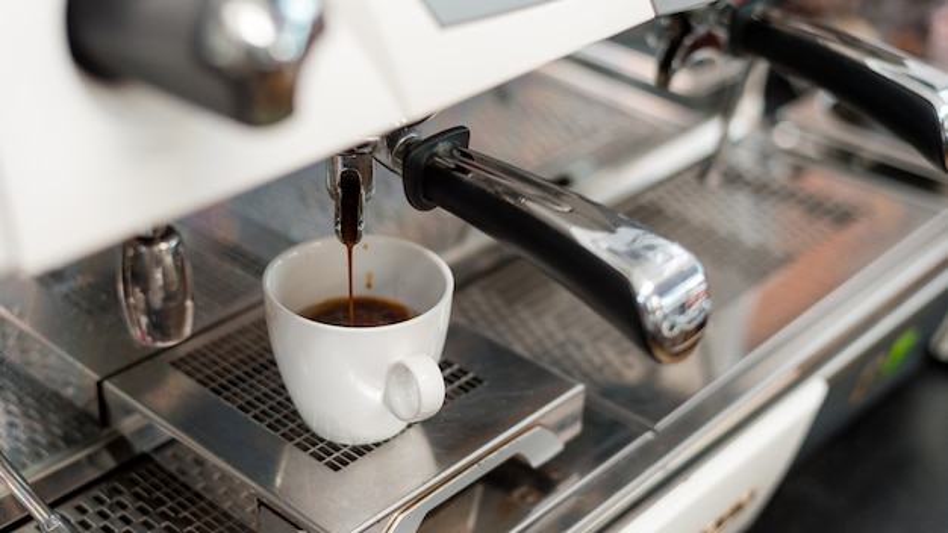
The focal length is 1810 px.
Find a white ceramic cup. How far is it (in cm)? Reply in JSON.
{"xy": [359, 356], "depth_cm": 66.1}
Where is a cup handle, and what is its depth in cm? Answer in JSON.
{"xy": [414, 388], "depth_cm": 65.6}
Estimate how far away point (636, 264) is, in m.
0.597
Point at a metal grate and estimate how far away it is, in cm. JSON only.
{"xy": [268, 395], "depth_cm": 72.5}
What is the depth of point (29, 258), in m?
0.487
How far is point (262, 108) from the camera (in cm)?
47.0
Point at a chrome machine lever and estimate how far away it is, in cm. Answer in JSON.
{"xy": [568, 243], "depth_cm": 61.2}
